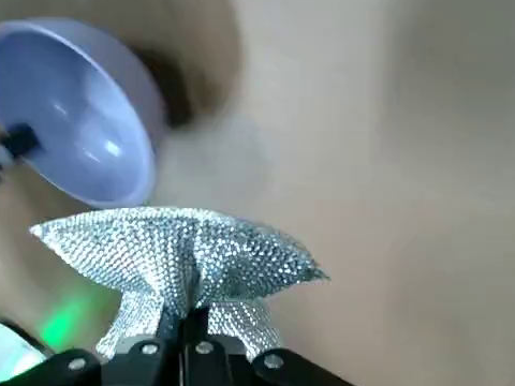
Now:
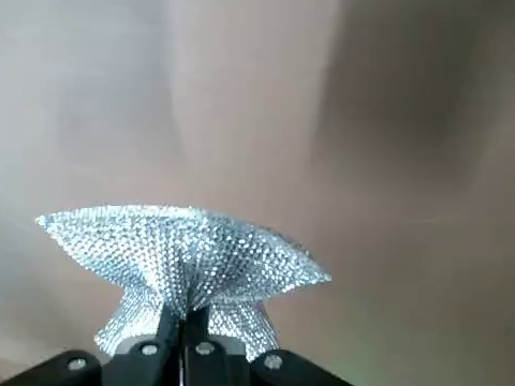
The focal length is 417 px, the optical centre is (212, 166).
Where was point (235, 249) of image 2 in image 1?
moved
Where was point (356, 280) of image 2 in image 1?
out of view
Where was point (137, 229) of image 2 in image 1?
moved
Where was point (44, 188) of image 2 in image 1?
[304, 160]
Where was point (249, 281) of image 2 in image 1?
moved
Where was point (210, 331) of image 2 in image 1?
moved
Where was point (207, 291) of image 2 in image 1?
moved
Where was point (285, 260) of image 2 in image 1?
moved
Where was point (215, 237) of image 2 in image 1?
moved
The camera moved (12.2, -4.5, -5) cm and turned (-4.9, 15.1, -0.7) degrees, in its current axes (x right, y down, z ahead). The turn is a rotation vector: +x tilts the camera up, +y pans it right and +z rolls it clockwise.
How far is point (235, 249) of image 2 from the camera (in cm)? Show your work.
Match in image 1: it moved, so can't triangulate
Depth: about 13.2 cm
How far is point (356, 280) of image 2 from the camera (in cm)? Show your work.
Match in image 1: out of view, so can't triangulate
Depth: about 30.7 cm
